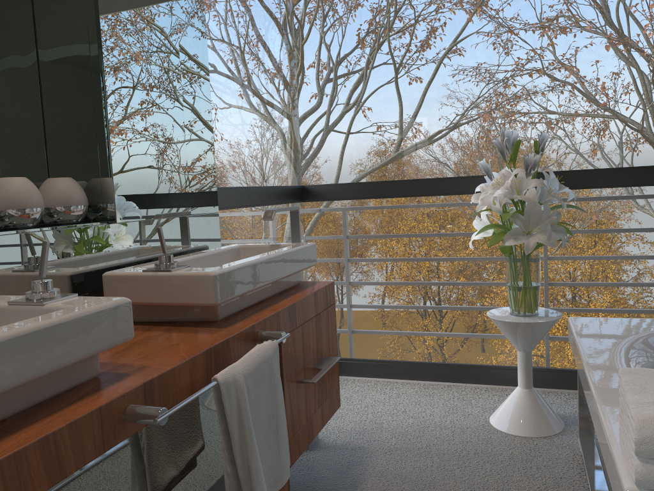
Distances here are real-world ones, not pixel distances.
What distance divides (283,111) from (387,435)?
470 inches

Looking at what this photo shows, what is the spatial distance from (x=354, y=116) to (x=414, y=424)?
44.8 ft

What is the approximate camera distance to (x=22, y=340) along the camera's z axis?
87 centimetres

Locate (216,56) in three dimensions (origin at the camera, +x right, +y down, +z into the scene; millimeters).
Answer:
(-856, -1414, 4374)

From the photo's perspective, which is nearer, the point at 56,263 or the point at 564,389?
the point at 56,263

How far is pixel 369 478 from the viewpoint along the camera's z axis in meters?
2.05

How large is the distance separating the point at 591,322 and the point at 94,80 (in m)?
1.89

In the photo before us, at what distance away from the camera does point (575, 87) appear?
13236mm

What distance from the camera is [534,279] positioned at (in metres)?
2.34

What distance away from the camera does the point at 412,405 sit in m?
2.72

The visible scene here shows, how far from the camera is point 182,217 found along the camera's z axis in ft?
6.57

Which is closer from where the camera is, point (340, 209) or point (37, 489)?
point (37, 489)

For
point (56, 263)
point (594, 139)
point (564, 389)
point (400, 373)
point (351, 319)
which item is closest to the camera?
point (56, 263)

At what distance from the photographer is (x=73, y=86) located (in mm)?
1654

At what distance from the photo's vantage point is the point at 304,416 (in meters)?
1.81

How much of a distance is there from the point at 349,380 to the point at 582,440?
4.15 ft

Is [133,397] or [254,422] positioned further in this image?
[254,422]

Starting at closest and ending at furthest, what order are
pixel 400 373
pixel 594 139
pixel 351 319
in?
pixel 400 373, pixel 594 139, pixel 351 319

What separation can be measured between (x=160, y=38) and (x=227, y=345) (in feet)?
3.61

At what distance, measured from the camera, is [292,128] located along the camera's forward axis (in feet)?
47.3

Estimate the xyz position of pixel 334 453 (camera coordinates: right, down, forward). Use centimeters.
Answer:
(3, 85, 226)

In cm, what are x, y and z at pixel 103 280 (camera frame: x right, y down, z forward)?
(-61, 11, 153)

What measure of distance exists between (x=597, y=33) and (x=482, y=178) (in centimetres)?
1418
